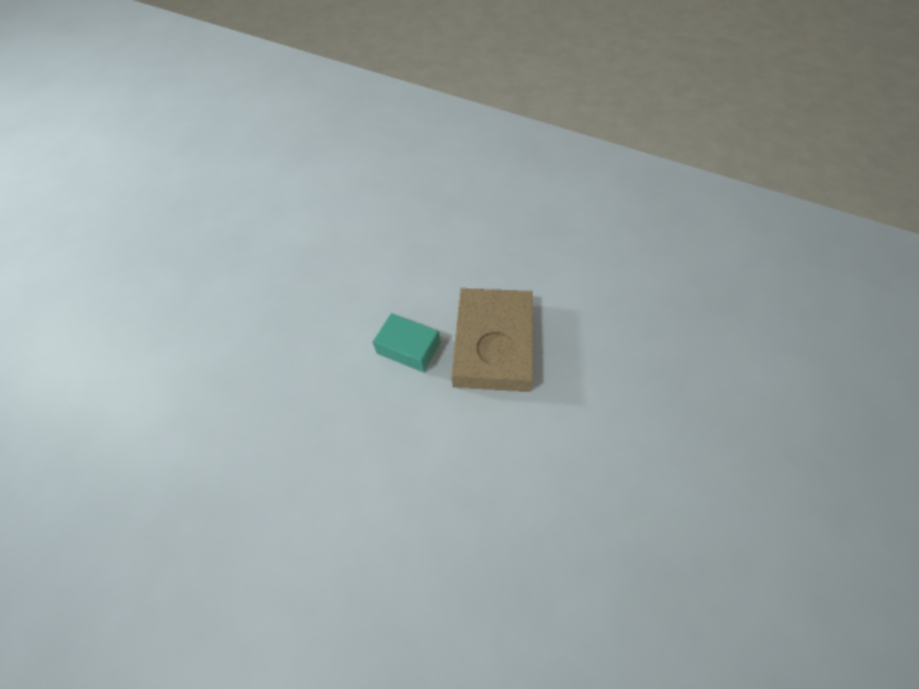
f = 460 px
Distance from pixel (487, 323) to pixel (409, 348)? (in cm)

Around 5.6 cm.

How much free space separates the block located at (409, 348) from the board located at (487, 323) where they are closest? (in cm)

Around 1.2 cm.

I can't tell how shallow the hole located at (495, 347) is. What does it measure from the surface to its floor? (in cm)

Around 0.3 cm.

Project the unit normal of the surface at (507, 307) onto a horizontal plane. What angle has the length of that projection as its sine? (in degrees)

Around 0°.

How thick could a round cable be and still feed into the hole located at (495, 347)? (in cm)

Around 2.6 cm.

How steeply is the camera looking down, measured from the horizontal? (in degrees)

Around 58°.

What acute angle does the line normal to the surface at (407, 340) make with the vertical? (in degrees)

Around 0°.

